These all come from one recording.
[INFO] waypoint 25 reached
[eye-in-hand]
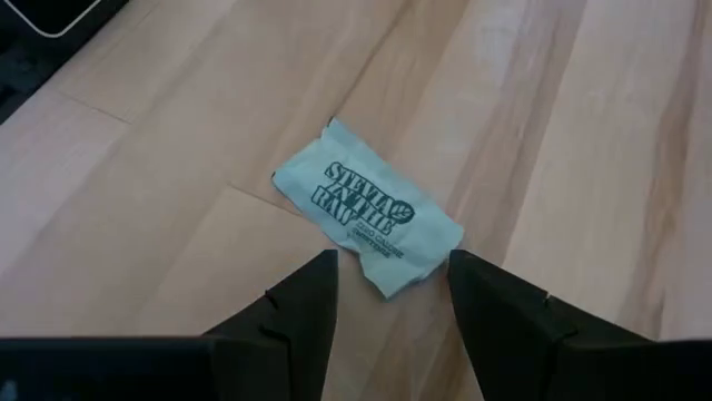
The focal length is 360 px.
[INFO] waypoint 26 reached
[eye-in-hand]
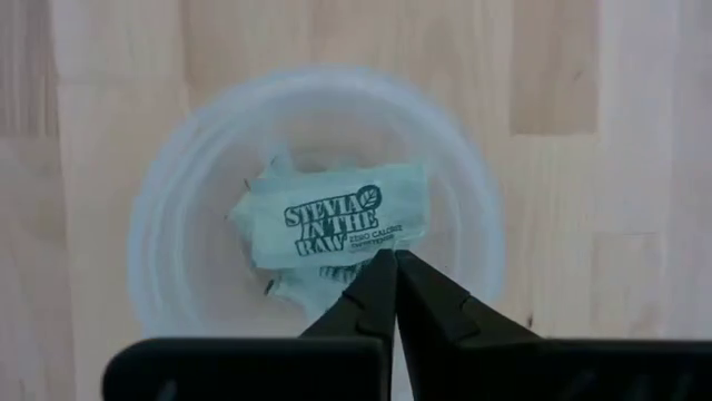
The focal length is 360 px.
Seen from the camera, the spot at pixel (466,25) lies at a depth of 16 cm.
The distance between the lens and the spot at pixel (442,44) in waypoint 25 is 14 cm.
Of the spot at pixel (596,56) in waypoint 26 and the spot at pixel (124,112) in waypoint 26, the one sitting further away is the spot at pixel (596,56) in waypoint 26.
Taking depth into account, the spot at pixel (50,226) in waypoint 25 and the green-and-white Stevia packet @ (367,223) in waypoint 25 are 10 cm apart.
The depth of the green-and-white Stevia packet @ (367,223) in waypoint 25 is 11 cm.
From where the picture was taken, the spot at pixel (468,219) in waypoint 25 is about 12 cm away.
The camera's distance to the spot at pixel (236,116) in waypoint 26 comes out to 14 cm.
